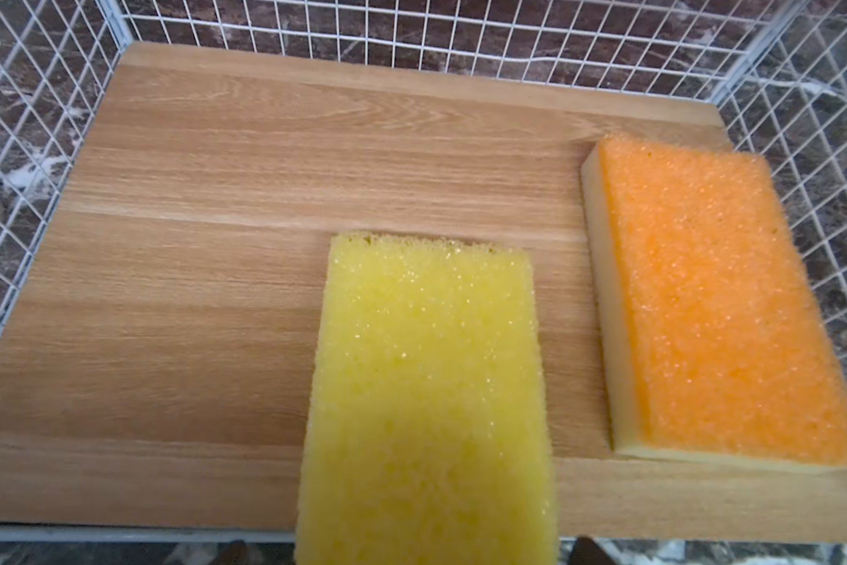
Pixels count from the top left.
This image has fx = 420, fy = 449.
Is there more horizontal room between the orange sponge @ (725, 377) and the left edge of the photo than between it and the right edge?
yes

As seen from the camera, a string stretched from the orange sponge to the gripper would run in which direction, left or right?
left

